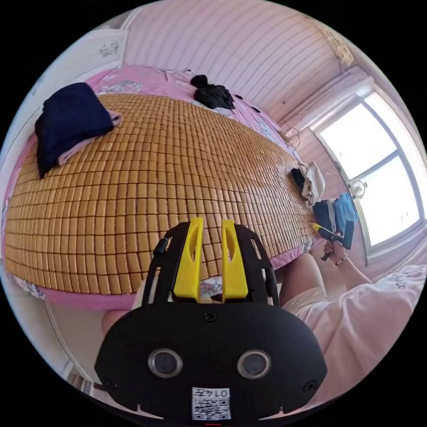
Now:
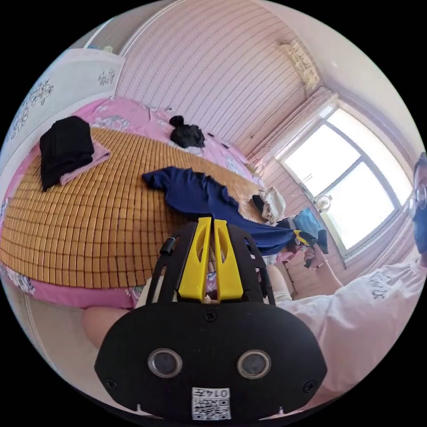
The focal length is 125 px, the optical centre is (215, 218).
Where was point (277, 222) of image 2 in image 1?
[315, 204]
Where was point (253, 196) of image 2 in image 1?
[293, 169]
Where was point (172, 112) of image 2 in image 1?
[192, 73]
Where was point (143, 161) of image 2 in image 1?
[164, 123]
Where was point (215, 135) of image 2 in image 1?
[244, 98]
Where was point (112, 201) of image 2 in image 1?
[127, 175]
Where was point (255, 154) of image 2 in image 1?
[286, 121]
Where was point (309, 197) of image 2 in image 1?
[344, 179]
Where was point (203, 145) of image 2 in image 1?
[232, 107]
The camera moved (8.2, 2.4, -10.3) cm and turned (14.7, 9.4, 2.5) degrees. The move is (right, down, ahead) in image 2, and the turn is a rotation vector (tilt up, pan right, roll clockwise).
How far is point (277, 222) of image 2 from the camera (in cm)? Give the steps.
Match in image 1: (315, 204)
Lens distortion: too large to triangulate
Depth ≈ 101.4 cm
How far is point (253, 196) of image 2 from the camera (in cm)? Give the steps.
Match in image 1: (293, 169)
Lens distortion: too large to triangulate
Depth ≈ 99.2 cm
